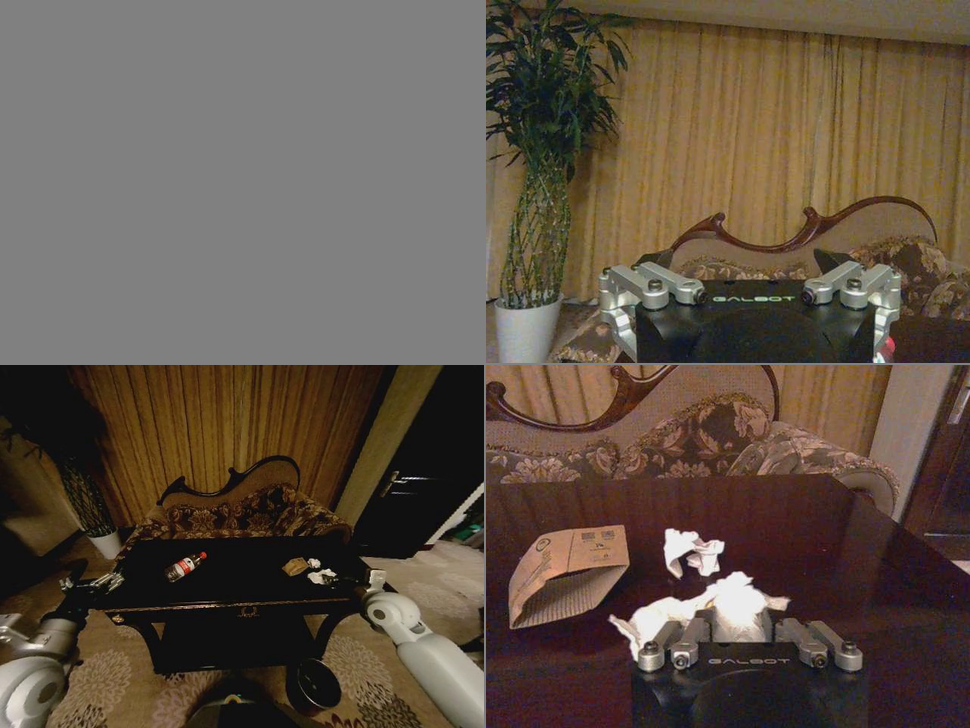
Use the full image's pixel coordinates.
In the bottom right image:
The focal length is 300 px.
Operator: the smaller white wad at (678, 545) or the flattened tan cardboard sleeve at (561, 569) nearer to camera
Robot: Between the smaller white wad at (678, 545) and the flattened tan cardboard sleeve at (561, 569), the one more in the foreground is the flattened tan cardboard sleeve.
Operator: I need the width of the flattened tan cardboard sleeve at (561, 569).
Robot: The flattened tan cardboard sleeve at (561, 569) has a width of 2.8 inches.
